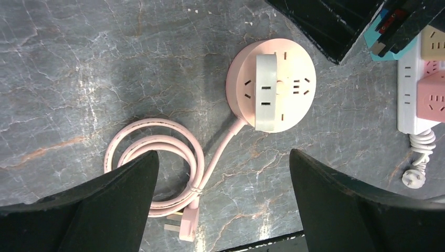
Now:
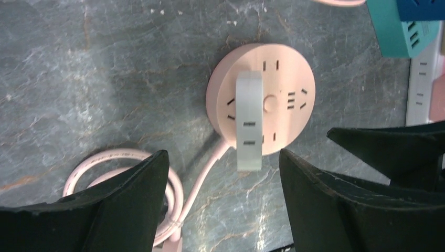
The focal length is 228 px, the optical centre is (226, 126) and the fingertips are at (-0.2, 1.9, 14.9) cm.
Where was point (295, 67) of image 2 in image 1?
[300, 59]
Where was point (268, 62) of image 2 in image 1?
[278, 53]
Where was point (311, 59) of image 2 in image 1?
[312, 57]
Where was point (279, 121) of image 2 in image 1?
[286, 104]
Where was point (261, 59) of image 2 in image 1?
[272, 50]
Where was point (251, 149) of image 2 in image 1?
[267, 109]
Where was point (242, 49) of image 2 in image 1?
[257, 42]
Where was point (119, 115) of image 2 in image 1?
[156, 91]
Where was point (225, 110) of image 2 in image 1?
[243, 89]
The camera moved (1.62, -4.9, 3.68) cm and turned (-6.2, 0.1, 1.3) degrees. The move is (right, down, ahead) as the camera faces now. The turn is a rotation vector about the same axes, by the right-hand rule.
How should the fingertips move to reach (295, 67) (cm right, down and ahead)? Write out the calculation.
Same point in image 1: (300, 59)
Lens distortion: small
Corrected for the turn = (300, 59) rotated by (6.2, -0.1, -1.3) degrees = (301, 29)
Parallax in y = 29 − 67 = -38 px
Pixels from centre = 29 − 126 = -97 px
Depth = (focal length × move down − pixels from centre × move ahead) ÷ parallax = (228 × (-4.9) − (-97) × 3.68) ÷ (-38) = (-1117.2 − (-356.96)) ÷ (-38) = -760.24 ÷ (-38) = 20.0 cm
Right of the camera = (x − centre x) × depth ÷ focal length = (295 − 226) × 20.0 ÷ 228 = 6.1 cm
Down from the camera = (y − centre y) × depth ÷ focal length = (67 − 126) × 20.0 ÷ 228 = -5.2 cm
From the fingertips = (right, down, depth) − fingertips = (6.1, -5.2, 20.0) − (-0.2, 1.9, 14.9) = (6.3, -7.1, 5.1) cm
Would the fingertips close on that exact spot? no
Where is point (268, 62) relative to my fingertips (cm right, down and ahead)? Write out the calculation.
Same point in image 1: (278, 53)
Lens distortion: small
Corrected for the turn = (278, 53) rotated by (6.2, -0.1, -1.3) degrees = (278, 24)
Parallax in y = 24 − 62 = -38 px
Pixels from centre = 24 − 126 = -102 px
Depth = (focal length × move down − pixels from centre × move ahead) ÷ parallax = (228 × (-4.9) − (-102) × 3.68) ÷ (-38) = (-1117.2 − (-375.36)) ÷ (-38) = -741.84 ÷ (-38) = 19.5 cm
Right of the camera = (x − centre x) × depth ÷ focal length = (268 − 226) × 19.5 ÷ 228 = 3.6 cm
Down from the camera = (y − centre y) × depth ÷ focal length = (62 − 126) × 19.5 ÷ 228 = -5.5 cm
From the fingertips = (right, down, depth) − fingertips = (3.6, -5.5, 19.5) − (-0.2, 1.9, 14.9) = (3.8, -7.4, 4.6) cm
Would the fingertips close on that exact spot? no
